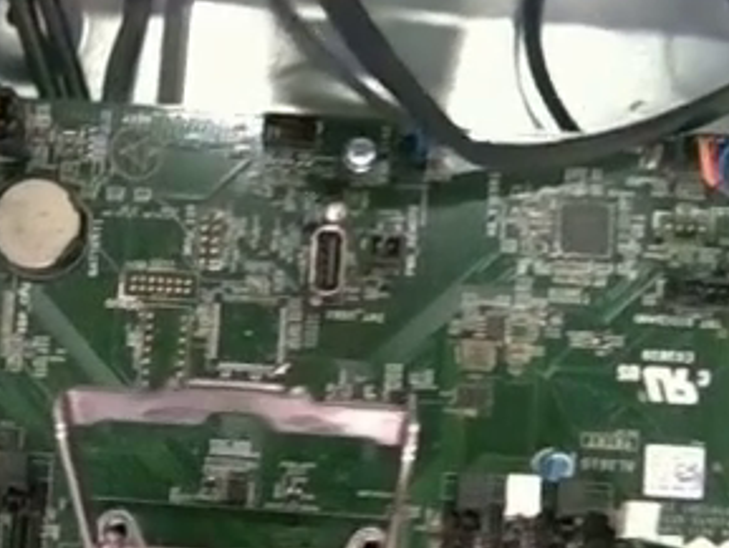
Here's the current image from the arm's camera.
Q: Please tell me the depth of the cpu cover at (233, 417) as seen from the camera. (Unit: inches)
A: Close to 8.6in.
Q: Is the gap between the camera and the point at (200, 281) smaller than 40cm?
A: Yes.
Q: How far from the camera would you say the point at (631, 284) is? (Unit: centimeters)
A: That's 23.1cm.
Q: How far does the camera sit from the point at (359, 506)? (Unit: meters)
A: The point at (359, 506) sits about 0.218m away.
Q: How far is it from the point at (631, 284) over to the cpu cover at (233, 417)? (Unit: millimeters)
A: Somewhere around 94mm.
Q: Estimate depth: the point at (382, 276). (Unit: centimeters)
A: It's about 22.7cm away.
